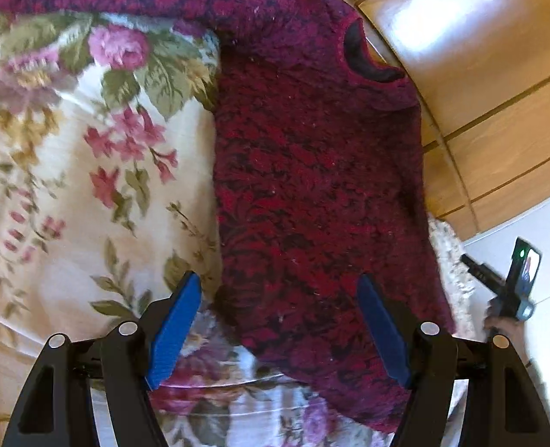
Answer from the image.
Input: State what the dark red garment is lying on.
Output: A floral bedspread
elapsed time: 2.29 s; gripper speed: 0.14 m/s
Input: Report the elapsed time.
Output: The elapsed time is 2.29 s.
Input: The floral bedspread @ (55, 162) and the spot at (457, 114): distance? (in metres) A rough figure will do.
Output: 0.61
Input: At what distance from the camera does the floral bedspread @ (55, 162) appear? (in metres) A rough figure will do.
Output: 0.09
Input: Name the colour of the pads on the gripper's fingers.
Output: Blue
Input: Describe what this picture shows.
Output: A dark red and black patterned garment lies on a floral bedspread beside a wooden panel, with black and blue gripper fingers in the foreground and another robot arm at the right.
